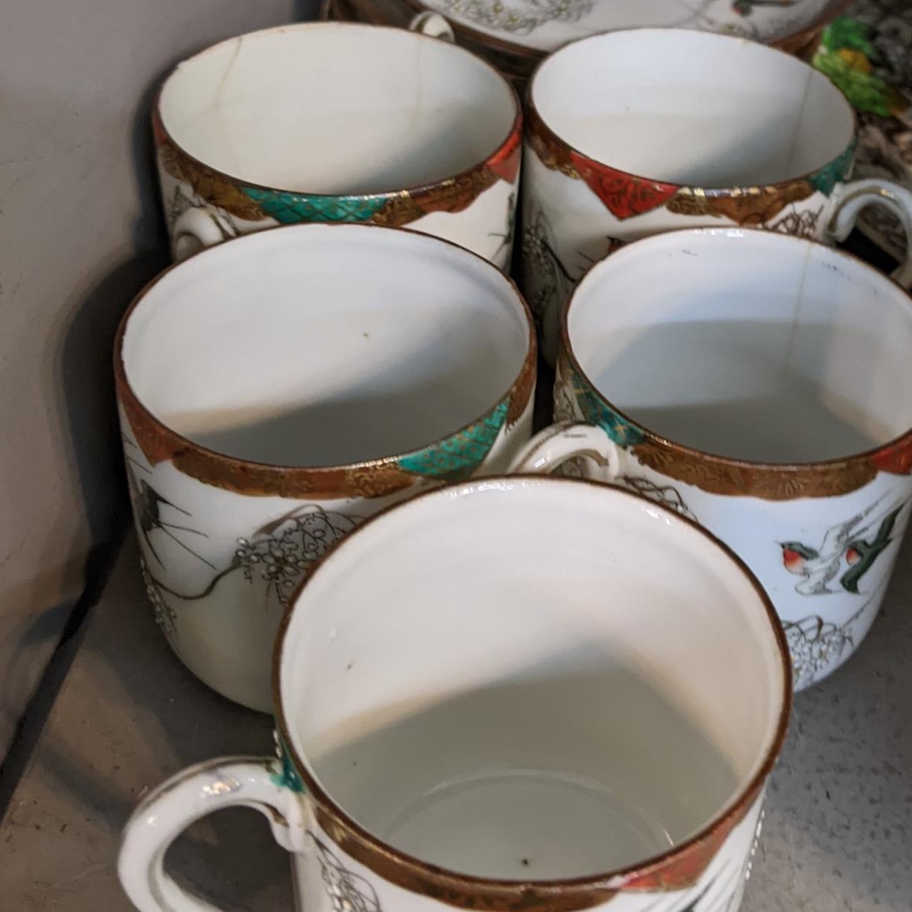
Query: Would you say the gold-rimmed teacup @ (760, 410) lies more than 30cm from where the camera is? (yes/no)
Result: Yes.
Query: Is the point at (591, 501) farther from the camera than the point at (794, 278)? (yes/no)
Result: No.
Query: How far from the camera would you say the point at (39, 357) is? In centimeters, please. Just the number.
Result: 36.4
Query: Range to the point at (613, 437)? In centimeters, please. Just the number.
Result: 36.2
